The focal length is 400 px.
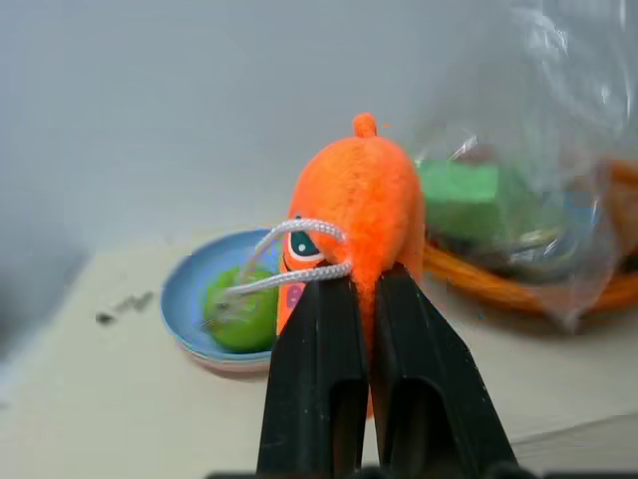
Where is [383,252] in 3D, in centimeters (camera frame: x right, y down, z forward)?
(1.4, 0.3, 8.7)

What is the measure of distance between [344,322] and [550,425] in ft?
0.93

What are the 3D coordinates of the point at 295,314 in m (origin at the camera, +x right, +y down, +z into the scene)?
(-0.004, 0.014, 0.074)

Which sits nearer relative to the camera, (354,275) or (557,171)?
(354,275)

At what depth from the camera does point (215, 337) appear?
12.67 inches

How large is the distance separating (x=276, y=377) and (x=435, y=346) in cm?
2.8

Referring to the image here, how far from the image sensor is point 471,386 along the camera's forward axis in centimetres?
6.3

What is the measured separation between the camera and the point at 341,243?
0.09 m

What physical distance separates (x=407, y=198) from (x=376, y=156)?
14 millimetres

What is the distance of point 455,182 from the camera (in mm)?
345

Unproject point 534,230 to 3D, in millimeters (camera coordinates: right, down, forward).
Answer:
(168, -8, 305)

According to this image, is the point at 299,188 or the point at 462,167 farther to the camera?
the point at 462,167

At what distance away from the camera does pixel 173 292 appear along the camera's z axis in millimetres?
369

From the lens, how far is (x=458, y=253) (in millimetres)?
353

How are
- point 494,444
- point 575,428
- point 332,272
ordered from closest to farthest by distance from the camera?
point 494,444, point 332,272, point 575,428

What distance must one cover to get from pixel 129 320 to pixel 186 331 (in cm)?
11.0

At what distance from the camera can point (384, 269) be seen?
0.283ft

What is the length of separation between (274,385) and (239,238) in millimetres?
367

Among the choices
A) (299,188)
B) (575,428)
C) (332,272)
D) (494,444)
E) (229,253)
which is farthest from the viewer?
(229,253)

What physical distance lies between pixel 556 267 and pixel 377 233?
0.883 ft

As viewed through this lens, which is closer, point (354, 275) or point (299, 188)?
point (354, 275)

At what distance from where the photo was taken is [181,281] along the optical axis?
15.05 inches

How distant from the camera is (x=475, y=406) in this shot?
6.1 centimetres
